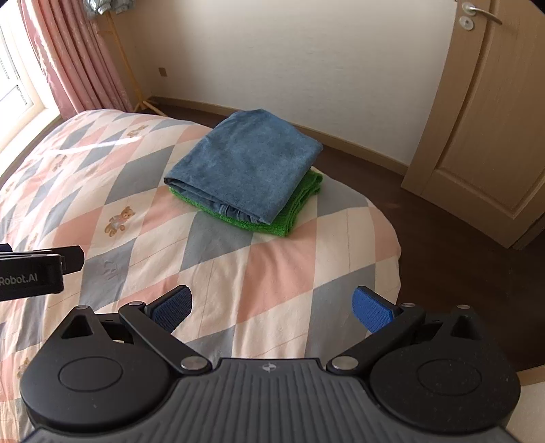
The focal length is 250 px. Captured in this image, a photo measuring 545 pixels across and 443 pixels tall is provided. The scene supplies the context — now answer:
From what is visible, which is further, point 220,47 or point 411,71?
point 220,47

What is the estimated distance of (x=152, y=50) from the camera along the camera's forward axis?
1.446 m

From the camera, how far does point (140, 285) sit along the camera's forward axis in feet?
1.379

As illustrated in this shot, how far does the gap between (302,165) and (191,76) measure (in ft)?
5.269

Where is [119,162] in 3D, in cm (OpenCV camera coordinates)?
(-40.8, -17.8, 58.4)

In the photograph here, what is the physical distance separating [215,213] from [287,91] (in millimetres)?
1137

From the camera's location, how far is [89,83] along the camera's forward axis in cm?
122.7

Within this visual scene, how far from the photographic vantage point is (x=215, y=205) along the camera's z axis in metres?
0.466

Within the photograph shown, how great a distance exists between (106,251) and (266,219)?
35.2 cm

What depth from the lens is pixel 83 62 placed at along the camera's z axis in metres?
1.097

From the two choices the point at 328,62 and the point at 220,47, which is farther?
the point at 220,47

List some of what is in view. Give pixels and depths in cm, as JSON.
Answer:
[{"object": "green cloth", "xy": [296, 204], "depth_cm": 46.4}, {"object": "blue cloth", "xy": [249, 164], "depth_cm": 47.1}]

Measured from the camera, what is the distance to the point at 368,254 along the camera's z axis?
43.8 centimetres

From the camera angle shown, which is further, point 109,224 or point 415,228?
point 415,228

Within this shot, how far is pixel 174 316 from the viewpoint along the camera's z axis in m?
0.107

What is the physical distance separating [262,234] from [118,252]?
12.00 inches

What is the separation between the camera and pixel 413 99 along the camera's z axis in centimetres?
93.4

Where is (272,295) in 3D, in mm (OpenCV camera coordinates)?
(5, 110, 404)
